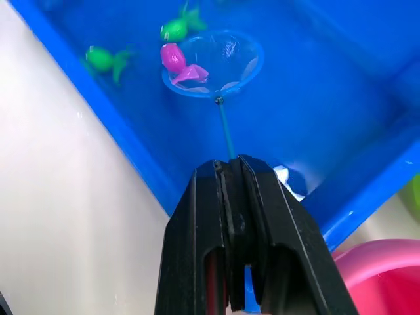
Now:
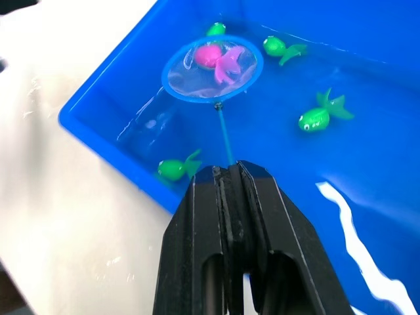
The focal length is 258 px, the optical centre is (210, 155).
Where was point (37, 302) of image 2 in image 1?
out of view
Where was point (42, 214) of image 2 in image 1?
out of view
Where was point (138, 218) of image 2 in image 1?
[33, 100]
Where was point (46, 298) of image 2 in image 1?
out of view
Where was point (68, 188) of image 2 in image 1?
out of view
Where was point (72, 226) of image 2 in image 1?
out of view
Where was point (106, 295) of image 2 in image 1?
out of view
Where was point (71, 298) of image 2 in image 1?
out of view
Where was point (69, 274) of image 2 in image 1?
out of view
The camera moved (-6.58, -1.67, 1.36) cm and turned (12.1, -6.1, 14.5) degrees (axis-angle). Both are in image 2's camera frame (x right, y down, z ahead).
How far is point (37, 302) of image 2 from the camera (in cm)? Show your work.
In image 1: out of view, so can't triangulate
Depth by eye ≈ 21.6 cm
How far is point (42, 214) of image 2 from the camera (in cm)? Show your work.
In image 1: out of view, so can't triangulate
Depth by eye ≈ 25.2 cm
